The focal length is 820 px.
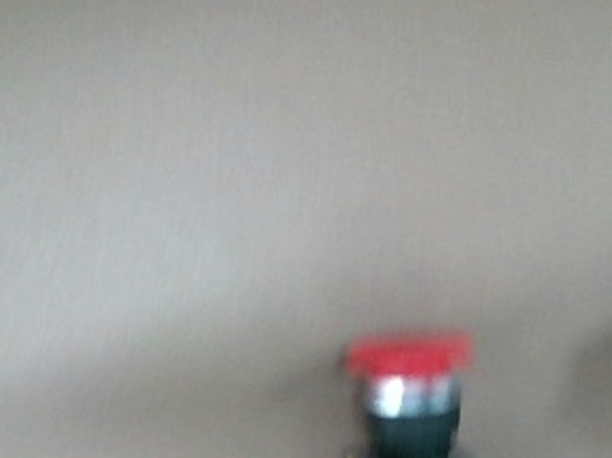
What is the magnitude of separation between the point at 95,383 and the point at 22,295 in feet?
0.12

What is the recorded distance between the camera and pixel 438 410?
0.814ft

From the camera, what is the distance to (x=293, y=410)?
266 millimetres

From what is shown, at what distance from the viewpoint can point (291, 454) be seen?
264 millimetres

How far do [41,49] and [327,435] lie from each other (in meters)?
0.16

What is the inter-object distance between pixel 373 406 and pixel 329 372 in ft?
0.08

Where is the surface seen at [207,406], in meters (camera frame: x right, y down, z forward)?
(-0.032, 0.058, 0.261)

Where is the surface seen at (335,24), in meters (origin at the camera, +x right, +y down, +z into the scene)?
(0.009, -0.066, 0.280)

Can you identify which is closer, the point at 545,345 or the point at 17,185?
the point at 17,185

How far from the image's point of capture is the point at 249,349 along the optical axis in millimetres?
265

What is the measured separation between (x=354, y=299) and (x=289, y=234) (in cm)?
3.1

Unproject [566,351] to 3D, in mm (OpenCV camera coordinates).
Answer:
(88, 42, 283)

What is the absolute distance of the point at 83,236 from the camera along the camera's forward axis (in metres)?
0.26

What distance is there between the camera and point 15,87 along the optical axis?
0.26 m

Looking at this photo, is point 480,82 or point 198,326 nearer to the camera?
point 198,326

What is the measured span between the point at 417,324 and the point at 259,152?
0.254ft

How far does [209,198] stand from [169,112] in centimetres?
3.1

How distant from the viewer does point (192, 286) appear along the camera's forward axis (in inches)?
10.39

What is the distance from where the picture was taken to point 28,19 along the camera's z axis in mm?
263

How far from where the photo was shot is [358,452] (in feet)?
0.87
